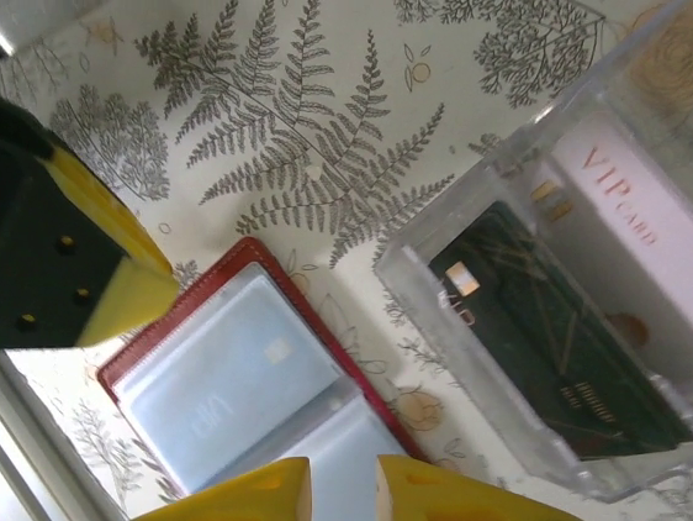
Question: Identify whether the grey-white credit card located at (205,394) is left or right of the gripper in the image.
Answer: left

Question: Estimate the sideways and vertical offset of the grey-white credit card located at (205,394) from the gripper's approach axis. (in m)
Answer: 0.058 left / 0.057 down

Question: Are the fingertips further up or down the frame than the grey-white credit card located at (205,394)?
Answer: down

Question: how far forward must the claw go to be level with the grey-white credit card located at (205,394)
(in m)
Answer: 0.104

